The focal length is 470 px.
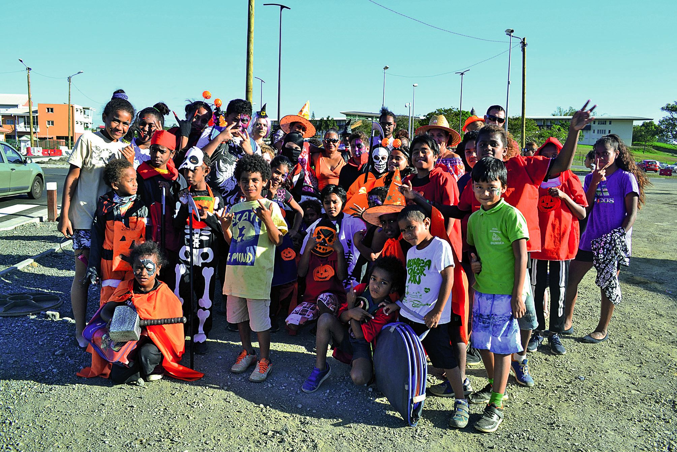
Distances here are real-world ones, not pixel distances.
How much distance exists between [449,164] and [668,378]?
274cm

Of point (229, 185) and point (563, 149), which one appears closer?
point (563, 149)

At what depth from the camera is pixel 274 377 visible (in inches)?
153

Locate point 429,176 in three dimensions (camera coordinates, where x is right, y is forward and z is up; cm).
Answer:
(80, 413, 44)

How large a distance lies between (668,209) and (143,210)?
17.4 meters

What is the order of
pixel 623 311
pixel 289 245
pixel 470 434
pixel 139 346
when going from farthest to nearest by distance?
pixel 623 311 → pixel 289 245 → pixel 139 346 → pixel 470 434

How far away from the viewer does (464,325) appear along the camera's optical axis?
11.4 feet

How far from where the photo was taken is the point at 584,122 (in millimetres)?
3270

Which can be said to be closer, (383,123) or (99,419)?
(99,419)

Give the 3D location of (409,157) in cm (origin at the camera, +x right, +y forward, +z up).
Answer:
(84, 557, 82)

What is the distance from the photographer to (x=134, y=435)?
3041mm

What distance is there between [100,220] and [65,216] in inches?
13.6

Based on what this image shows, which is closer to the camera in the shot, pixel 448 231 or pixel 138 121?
pixel 448 231

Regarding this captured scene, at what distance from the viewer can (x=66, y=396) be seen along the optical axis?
136 inches

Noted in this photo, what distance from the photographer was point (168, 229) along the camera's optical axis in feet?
14.3

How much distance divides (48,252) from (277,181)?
4.63 meters

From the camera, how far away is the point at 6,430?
3041 mm

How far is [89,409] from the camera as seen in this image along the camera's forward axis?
3.32 m

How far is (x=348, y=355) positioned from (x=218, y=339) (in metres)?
1.40

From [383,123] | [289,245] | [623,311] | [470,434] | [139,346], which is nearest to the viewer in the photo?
[470,434]

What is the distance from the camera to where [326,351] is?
3865mm

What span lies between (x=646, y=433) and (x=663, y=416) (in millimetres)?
330

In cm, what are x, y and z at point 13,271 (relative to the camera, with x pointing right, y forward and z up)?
(-433, 622, -61)
